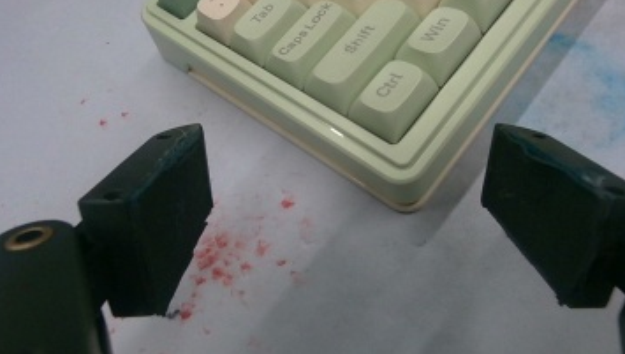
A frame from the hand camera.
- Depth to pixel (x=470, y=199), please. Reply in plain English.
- I'd estimate 117 mm.
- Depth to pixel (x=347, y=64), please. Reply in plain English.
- I'd estimate 115 mm.
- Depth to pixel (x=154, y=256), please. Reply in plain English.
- I'd estimate 77 mm.
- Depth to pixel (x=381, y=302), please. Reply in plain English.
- I'd estimate 113 mm.
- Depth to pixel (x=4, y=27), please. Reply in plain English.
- I'd estimate 257 mm.
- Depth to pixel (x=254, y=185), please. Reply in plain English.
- I'd estimate 144 mm.
